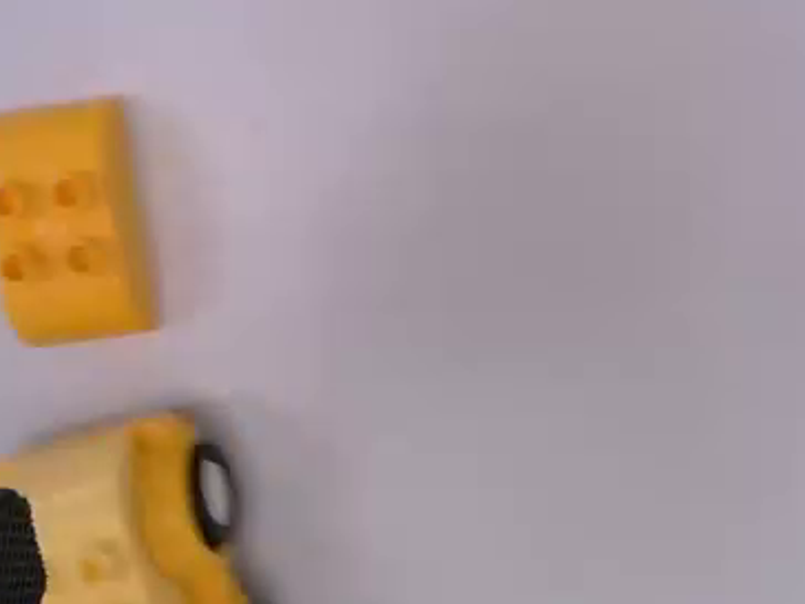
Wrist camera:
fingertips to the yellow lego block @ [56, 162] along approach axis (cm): 12.1
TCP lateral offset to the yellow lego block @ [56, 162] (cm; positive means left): +9.4
